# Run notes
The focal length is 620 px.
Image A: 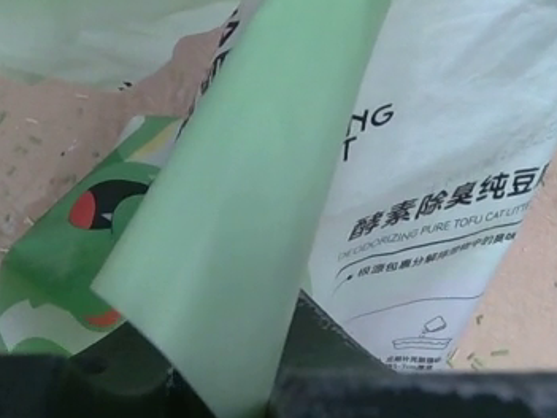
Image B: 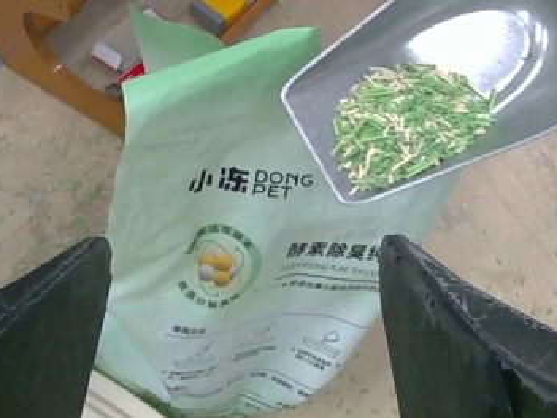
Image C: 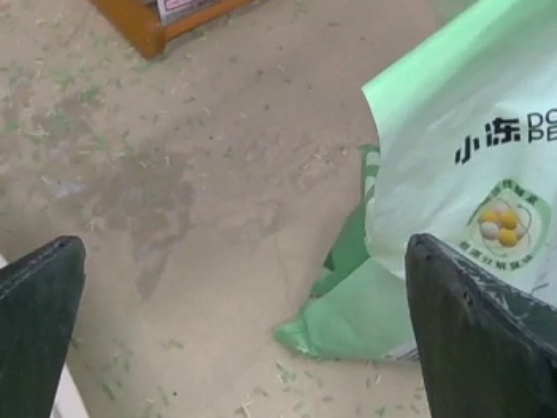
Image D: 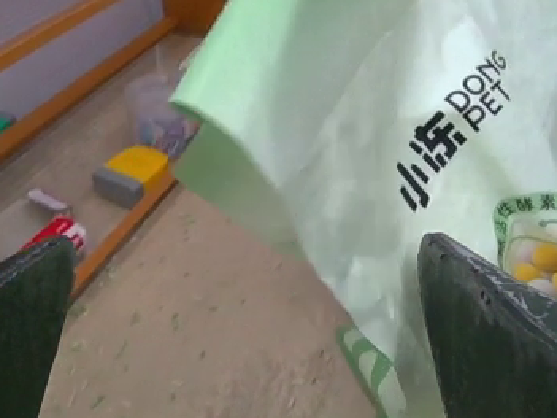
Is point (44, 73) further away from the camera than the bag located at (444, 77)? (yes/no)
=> yes
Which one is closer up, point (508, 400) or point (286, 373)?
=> point (508, 400)
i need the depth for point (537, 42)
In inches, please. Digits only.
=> 7.8
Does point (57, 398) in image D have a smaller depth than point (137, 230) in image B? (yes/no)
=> no
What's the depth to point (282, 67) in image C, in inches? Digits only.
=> 20.8
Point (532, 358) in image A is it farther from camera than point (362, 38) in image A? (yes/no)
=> yes
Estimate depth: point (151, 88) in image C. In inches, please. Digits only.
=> 19.3
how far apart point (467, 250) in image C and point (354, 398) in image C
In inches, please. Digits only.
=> 6.4
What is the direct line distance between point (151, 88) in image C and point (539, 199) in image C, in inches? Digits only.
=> 12.5
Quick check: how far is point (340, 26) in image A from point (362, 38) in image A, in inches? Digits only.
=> 0.2
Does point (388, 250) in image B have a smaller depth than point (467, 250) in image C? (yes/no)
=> yes
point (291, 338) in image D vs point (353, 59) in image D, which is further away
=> point (291, 338) in image D
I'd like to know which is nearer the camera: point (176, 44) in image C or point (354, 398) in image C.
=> point (354, 398) in image C
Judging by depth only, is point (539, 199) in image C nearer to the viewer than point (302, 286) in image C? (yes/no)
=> yes
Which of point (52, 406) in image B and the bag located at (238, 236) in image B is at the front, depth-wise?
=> point (52, 406) in image B
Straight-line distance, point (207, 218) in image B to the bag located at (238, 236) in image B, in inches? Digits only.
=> 0.8
